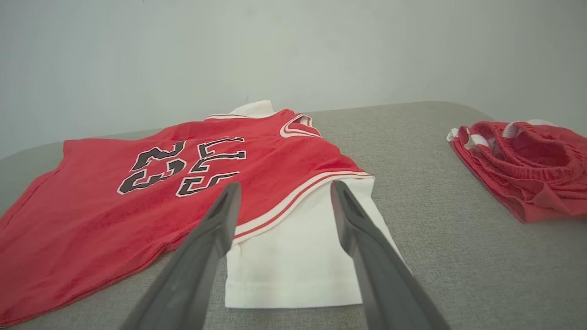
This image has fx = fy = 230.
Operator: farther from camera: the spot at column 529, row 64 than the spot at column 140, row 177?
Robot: Yes.
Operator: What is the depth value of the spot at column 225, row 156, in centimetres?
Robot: 27.2 cm.
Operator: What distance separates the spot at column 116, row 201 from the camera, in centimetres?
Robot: 24.1 cm.
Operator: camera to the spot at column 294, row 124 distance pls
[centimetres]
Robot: 34.6 cm.
